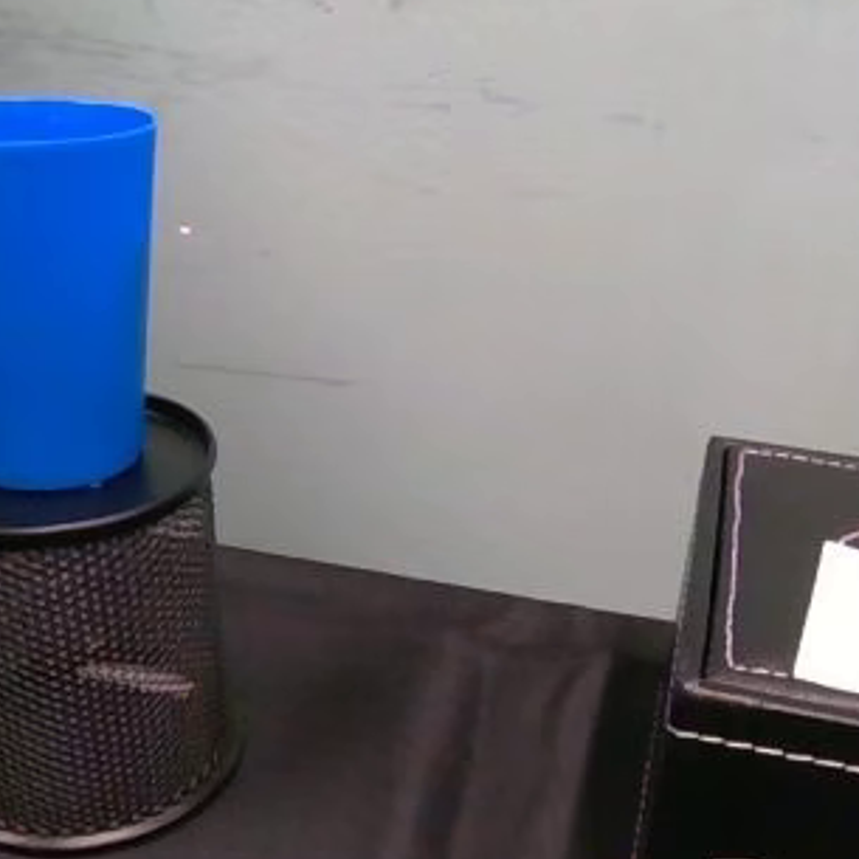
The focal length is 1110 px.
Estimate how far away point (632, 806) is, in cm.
31.6
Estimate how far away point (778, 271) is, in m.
0.627
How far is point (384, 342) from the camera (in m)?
0.702
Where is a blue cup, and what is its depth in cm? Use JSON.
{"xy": [21, 198], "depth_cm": 22.0}
